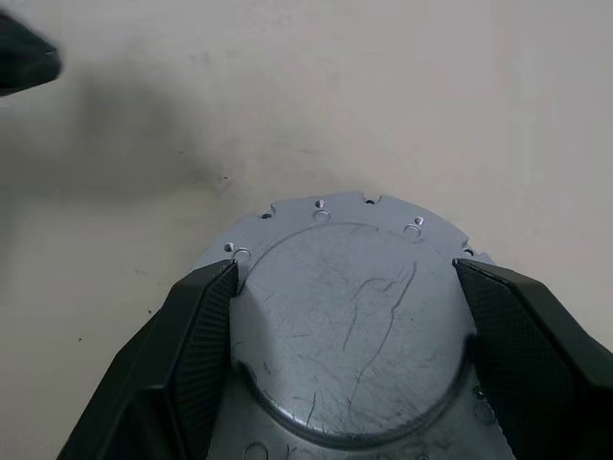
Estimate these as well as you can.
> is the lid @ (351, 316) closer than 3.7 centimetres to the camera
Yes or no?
No
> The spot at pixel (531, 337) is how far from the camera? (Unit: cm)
About 6.6 centimetres
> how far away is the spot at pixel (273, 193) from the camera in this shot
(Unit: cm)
About 15.3 centimetres
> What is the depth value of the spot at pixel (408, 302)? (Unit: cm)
About 9.0 centimetres
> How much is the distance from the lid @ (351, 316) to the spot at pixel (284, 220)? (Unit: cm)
About 3.5 centimetres
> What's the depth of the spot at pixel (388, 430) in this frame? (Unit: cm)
About 7.3 centimetres
